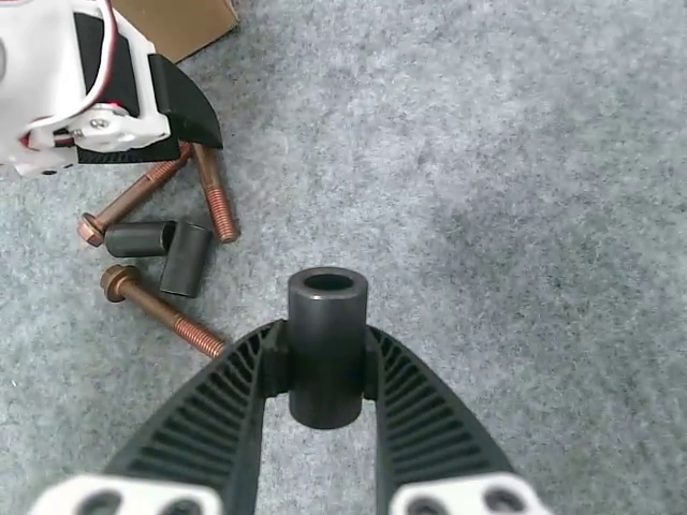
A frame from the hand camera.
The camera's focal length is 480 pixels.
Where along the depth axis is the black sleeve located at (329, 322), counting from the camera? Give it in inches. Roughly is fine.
4 in
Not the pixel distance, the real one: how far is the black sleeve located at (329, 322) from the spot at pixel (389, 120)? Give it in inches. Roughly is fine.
6 in
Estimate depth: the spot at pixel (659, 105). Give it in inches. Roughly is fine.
8 in
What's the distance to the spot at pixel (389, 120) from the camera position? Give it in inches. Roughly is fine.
9 in
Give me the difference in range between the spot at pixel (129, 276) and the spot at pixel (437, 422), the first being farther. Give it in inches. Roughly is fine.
6 in
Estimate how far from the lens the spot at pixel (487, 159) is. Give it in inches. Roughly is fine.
9 in
